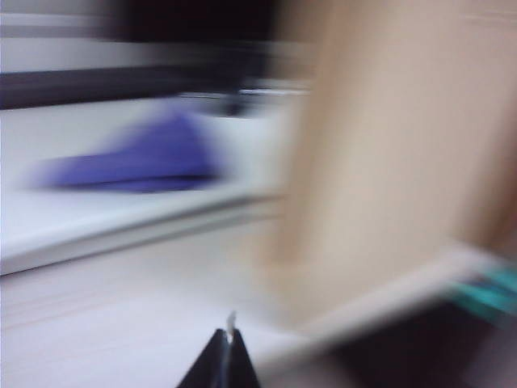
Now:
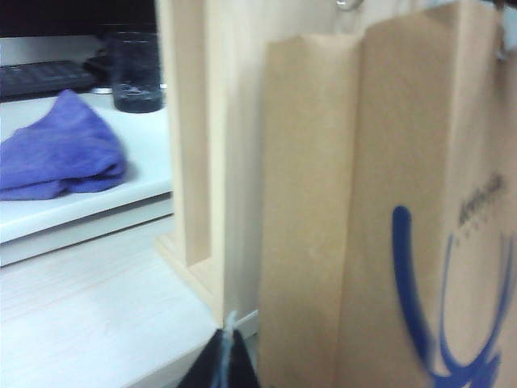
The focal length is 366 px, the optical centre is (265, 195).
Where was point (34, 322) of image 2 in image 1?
[125, 308]
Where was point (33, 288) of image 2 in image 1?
[124, 275]
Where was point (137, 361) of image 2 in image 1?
hidden
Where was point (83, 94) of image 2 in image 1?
[169, 97]
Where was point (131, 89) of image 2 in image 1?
[214, 94]
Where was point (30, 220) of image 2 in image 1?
[127, 212]
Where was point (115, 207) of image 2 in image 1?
[199, 206]
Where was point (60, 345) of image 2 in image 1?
[148, 332]
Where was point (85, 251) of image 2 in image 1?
[169, 245]
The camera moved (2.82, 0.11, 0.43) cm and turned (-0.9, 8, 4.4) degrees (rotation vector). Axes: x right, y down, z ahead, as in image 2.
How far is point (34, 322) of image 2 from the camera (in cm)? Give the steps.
Match in image 1: (125, 308)
Lens distortion: small
Without the rotation = (125, 308) rotated by (0.9, -8, -4.4) degrees = (73, 322)
Shift in x = 73 - 34 = 39 px
Pixels from centre = 73 - 265 = -192 px
Depth = (focal length · move right - pixels from centre · move ahead) / shift = (366 · 2.82 - (-192) · 0.43) / 39 = (1032.12 - (-82.56)) / 39 = 1114.68 / 39 = 28.6 cm
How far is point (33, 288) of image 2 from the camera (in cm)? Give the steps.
Match in image 1: (124, 275)
Lens distortion: small
Without the rotation = (124, 275) rotated by (0.9, -8, -4.4) degrees = (69, 287)
Shift in x = 69 - 33 = 36 px
Pixels from centre = 69 - 265 = -196 px
Depth = (focal length · move right - pixels from centre · move ahead) / shift = (366 · 2.82 - (-196) · 0.43) / 36 = (1032.12 - (-84.28)) / 36 = 1116.4 / 36 = 31.0 cm
